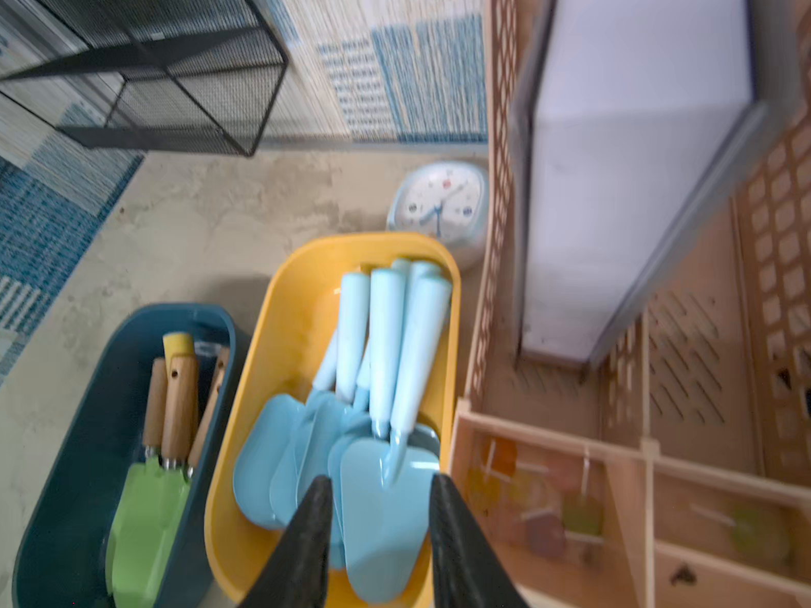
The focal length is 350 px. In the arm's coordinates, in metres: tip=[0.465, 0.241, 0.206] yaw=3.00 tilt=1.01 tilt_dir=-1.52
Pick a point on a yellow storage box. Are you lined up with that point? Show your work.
Yellow storage box: at (281, 340)
Where the gripper would land if lowered straight down: (455, 513)
Gap right in the image ≈ -0.135 m
Gap up in the image ≈ 0.123 m
Image right, in the arm's axes = (cos(yaw), sin(yaw)) = (cos(3.00), sin(3.00)) = (-0.990, 0.141)
Image up, in the arm's axes = (-sin(yaw), cos(yaw)) = (-0.141, -0.990)
Move = gap right × image right + gap up × image up = -0.135 × (-0.990, 0.141) + 0.123 × (-0.141, -0.990) = (0.116, -0.141) m
Target = tip + move = (0.465, 0.241) + (0.116, -0.141) = (0.581, 0.100) m
Distance to move = √(0.116² + (-0.141)²) = 0.183 m
Lined up (within 0.02 m)? 0.183 ≥ 0.02, so no
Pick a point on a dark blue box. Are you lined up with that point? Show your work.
Dark blue box: at (98, 384)
Where the gripper would land if lowered straight down: (455, 513)
Gap right in the image ≈ -0.324 m
Gap up in the image ≈ 0.098 m
Image right, in the arm's axes = (cos(yaw), sin(yaw)) = (cos(3.00), sin(3.00)) = (-0.990, 0.141)
Image up, in the arm's axes = (-sin(yaw), cos(yaw)) = (-0.141, -0.990)
Move = gap right × image right + gap up × image up = -0.324 × (-0.990, 0.141) + 0.098 × (-0.141, -0.990) = (0.307, -0.143) m
Target = tip + move = (0.465, 0.241) + (0.307, -0.143) = (0.772, 0.098) m
Distance to move = √(0.307² + (-0.143)²) = 0.339 m
Lined up (within 0.02 m)? 0.339 ≥ 0.02, so no
